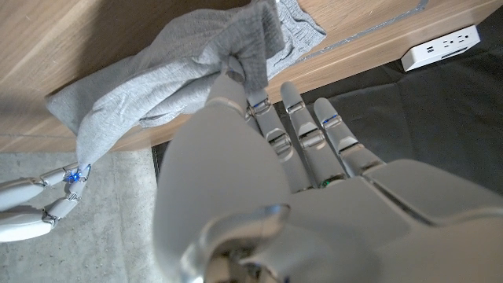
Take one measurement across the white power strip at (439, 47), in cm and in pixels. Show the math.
Real size ≈ 5.7 cm
Edge pixels: (436, 39), (443, 58)
Size in pixels = sqrt((443 - 436)^2 + (58 - 39)^2) = 20 px
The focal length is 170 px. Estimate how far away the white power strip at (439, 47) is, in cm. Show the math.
Distance = focal length * real size / size in pixels = 170 * 5.7 / 20 = 48.5 cm
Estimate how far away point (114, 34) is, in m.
0.257
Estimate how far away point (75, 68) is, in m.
0.304
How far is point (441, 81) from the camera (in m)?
0.545
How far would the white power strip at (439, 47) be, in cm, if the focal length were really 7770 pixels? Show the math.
Distance = focal length * real size / size in pixels = 7770 * 5.7 / 20 = 2214.4 cm
